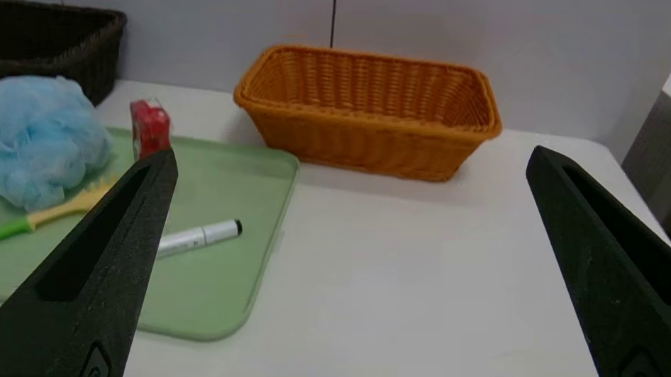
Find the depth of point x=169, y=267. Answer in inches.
about 15.9 inches
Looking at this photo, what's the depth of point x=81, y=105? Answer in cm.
about 44.2 centimetres
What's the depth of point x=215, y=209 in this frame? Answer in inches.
about 18.6 inches
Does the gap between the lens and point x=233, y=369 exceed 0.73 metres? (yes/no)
no
